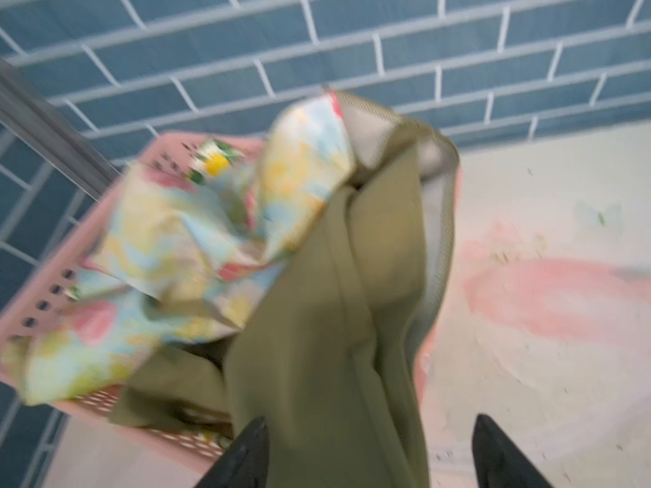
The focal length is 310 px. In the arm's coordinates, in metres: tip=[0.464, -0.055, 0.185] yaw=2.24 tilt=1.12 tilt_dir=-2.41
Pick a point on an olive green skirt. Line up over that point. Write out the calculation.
Olive green skirt: at (334, 331)
Going straight down, the gripper lands at: (394, 469)
Gap right in the picture ~ -0.028 m
Gap up in the picture ~ 0.061 m
Picture right, in the arm's axes = (cos(yaw), sin(yaw)) = (cos(2.24), sin(2.24)) = (-0.620, 0.784)
Picture up, in the arm's axes = (-sin(yaw), cos(yaw)) = (-0.784, -0.620)
Move = gap right * picture right + gap up * picture up = -0.028 * (-0.620, 0.784) + 0.061 * (-0.784, -0.620) = (-0.030, -0.060) m
New position = tip + move = (0.464, -0.055) + (-0.030, -0.060) = (0.434, -0.115) m
Length of the move = sqrt((-0.030)**2 + (-0.060)**2) = 0.067 m
Lined up before moving (within 0.02 m)? 0.067 >= 0.02, so no
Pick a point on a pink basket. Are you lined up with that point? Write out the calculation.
Pink basket: at (51, 284)
Going straight down, the gripper lands at: (394, 469)
Gap right in the picture ~ -0.294 m
Gap up in the picture ~ 0.129 m
Picture right, in the arm's axes = (cos(yaw), sin(yaw)) = (cos(2.24), sin(2.24)) = (-0.620, 0.784)
Picture up, in the arm's axes = (-sin(yaw), cos(yaw)) = (-0.784, -0.620)
Move = gap right * picture right + gap up * picture up = -0.294 * (-0.620, 0.784) + 0.129 * (-0.784, -0.620) = (0.081, -0.310) m
New position = tip + move = (0.464, -0.055) + (0.081, -0.310) = (0.545, -0.365) m
Length of the move = sqrt(0.081**2 + (-0.310)**2) = 0.320 m
Lined up (within 0.02 m)? 0.320 >= 0.02, so no
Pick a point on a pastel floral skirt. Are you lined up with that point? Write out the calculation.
Pastel floral skirt: at (185, 245)
Going straight down, the gripper lands at: (394, 469)
Gap right in the picture ~ -0.132 m
Gap up in the picture ~ 0.117 m
Picture right, in the arm's axes = (cos(yaw), sin(yaw)) = (cos(2.24), sin(2.24)) = (-0.620, 0.784)
Picture up, in the arm's axes = (-sin(yaw), cos(yaw)) = (-0.784, -0.620)
Move = gap right * picture right + gap up * picture up = -0.132 * (-0.620, 0.784) + 0.117 * (-0.784, -0.620) = (-0.010, -0.176) m
New position = tip + move = (0.464, -0.055) + (-0.010, -0.176) = (0.454, -0.231) m
Length of the move = sqrt((-0.010)**2 + (-0.176)**2) = 0.176 m
Lined up (within 0.02 m)? 0.176 >= 0.02, so no
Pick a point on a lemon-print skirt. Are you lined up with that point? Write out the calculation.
Lemon-print skirt: at (215, 160)
Going straight down, the gripper lands at: (394, 469)
Gap right in the picture ~ -0.162 m
Gap up in the picture ~ 0.239 m
Picture right, in the arm's axes = (cos(yaw), sin(yaw)) = (cos(2.24), sin(2.24)) = (-0.620, 0.784)
Picture up, in the arm's axes = (-sin(yaw), cos(yaw)) = (-0.784, -0.620)
Move = gap right * picture right + gap up * picture up = -0.162 * (-0.620, 0.784) + 0.239 * (-0.784, -0.620) = (-0.087, -0.275) m
New position = tip + move = (0.464, -0.055) + (-0.087, -0.275) = (0.377, -0.330) m
Length of the move = sqrt((-0.087)**2 + (-0.275)**2) = 0.288 m
Lined up (within 0.02 m)? 0.288 >= 0.02, so no
